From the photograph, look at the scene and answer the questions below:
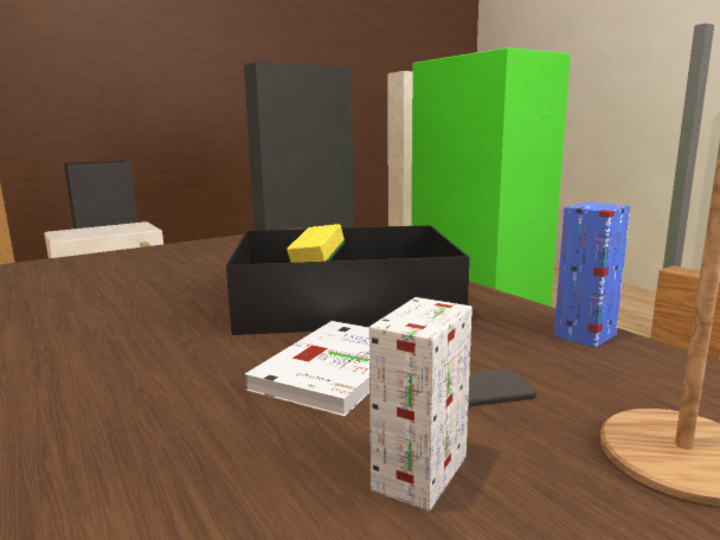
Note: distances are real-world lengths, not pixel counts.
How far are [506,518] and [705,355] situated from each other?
0.814 feet

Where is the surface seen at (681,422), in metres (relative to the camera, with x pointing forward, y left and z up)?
(0.541, -0.323, -0.153)

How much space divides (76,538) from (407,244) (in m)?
0.86

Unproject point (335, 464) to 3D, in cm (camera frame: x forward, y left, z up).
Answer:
(55.3, 2.5, -19.8)

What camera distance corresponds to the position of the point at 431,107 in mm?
2557

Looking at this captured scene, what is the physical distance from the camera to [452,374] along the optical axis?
0.49 metres

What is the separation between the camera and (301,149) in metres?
2.48

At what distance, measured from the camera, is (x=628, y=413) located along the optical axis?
0.61 metres

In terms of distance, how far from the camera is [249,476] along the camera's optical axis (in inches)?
21.12

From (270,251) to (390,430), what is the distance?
2.439 ft

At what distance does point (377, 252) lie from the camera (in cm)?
119.2

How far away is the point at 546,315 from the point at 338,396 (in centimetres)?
49.1

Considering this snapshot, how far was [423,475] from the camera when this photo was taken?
0.48 metres

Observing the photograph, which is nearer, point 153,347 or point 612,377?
point 612,377

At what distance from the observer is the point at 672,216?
8.320ft

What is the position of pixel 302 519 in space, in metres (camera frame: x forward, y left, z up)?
(0.477, 0.051, -0.219)

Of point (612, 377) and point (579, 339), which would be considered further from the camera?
point (579, 339)

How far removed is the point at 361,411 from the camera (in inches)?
25.76

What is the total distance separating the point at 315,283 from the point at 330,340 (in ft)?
0.39

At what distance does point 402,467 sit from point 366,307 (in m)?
0.44
